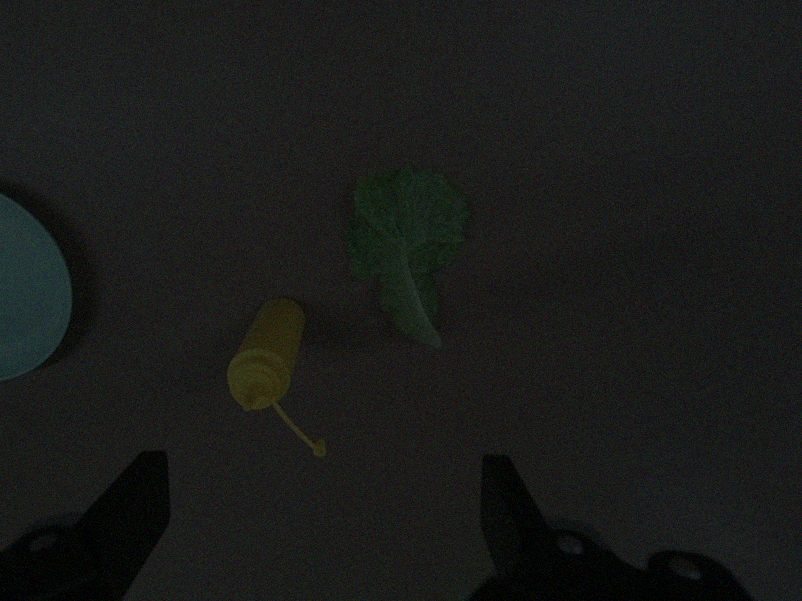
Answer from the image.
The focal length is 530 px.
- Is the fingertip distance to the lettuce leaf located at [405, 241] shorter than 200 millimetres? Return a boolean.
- False
